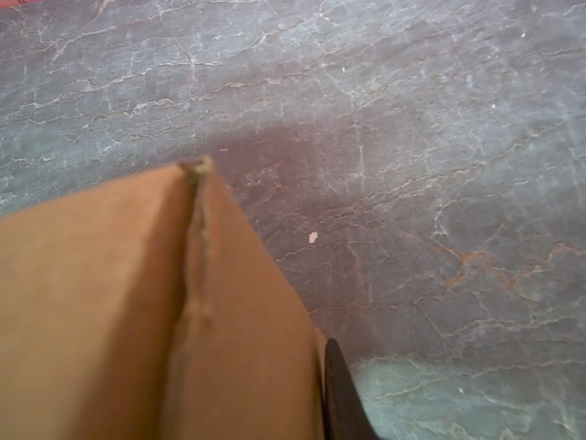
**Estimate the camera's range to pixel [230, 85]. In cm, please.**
Somewhere near 21.5 centimetres.

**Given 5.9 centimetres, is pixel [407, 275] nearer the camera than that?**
No.

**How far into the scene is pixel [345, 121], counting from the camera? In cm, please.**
Around 18.1 centimetres.

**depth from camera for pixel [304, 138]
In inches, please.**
Roughly 7.3 inches from the viewpoint.

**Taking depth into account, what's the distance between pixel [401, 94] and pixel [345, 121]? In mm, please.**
Looks like 46 millimetres.

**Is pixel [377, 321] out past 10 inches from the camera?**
No.

